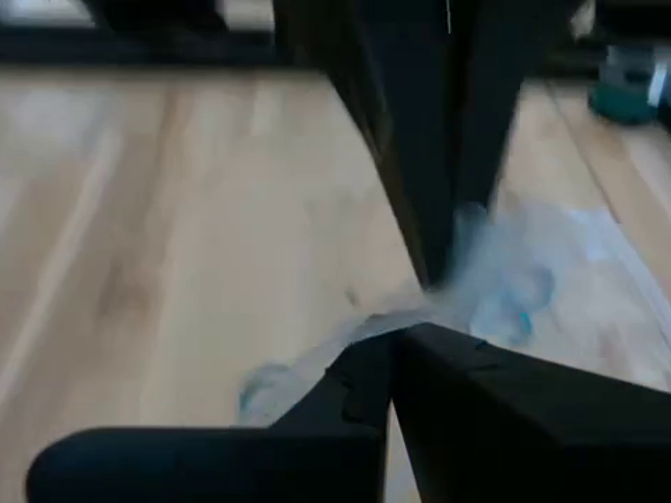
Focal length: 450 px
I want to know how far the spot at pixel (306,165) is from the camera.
Its depth is about 0.389 m.
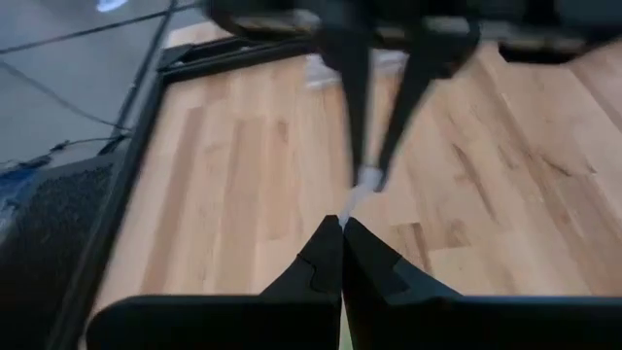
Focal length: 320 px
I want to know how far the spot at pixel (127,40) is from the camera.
Its depth is about 2.391 m.
